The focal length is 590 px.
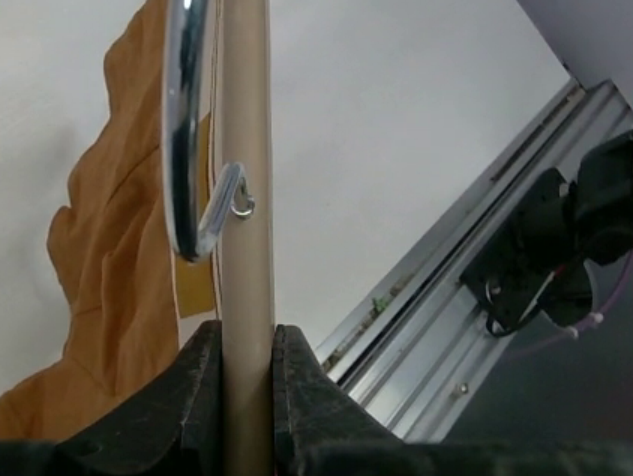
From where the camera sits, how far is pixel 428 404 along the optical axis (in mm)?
487

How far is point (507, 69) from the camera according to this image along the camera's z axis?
2.239ft

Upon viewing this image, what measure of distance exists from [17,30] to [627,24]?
666 mm

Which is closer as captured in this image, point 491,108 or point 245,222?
point 245,222

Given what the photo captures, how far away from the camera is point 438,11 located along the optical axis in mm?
648

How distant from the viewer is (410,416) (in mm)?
475

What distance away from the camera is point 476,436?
504mm

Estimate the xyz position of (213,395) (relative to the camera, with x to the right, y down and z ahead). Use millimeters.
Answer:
(-18, 28, 103)

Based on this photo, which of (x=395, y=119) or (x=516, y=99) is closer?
(x=395, y=119)

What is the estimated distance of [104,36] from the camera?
1.421 ft

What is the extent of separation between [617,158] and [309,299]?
10.70 inches

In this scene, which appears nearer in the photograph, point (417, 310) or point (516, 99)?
point (417, 310)

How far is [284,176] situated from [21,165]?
0.649 ft

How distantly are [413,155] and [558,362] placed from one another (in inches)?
9.72

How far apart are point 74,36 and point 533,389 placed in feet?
1.620

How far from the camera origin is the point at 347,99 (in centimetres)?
54.1

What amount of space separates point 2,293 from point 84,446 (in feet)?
1.055

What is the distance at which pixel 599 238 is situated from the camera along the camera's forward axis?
1.638ft

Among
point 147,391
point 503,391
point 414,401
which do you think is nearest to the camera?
point 147,391

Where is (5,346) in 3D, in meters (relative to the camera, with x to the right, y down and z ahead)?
(-0.188, 0.065, 0.337)

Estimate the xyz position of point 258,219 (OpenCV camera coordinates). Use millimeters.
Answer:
(-12, -4, 121)

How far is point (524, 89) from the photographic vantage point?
2.258 ft

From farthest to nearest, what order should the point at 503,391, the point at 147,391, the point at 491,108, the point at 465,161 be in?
the point at 491,108 > the point at 465,161 > the point at 503,391 > the point at 147,391
